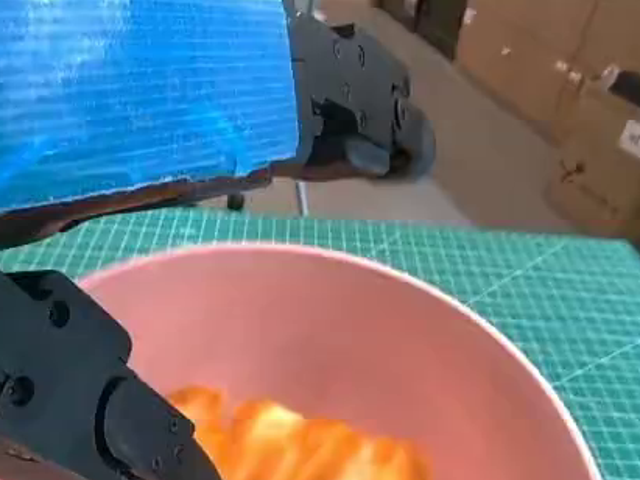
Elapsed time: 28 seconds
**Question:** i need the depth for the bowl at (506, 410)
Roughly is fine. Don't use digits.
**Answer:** twenty-one centimetres

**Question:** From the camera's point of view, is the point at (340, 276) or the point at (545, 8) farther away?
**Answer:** the point at (545, 8)

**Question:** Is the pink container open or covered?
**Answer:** The pink container is open at the top.

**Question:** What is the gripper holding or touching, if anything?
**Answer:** A flat, bright blue object

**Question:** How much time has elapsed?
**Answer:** 28 seconds

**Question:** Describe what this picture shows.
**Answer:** A dark gripper with a blue object is above a pink bowl containing something orange, on a green gridded mat with cardboard boxes in the background.

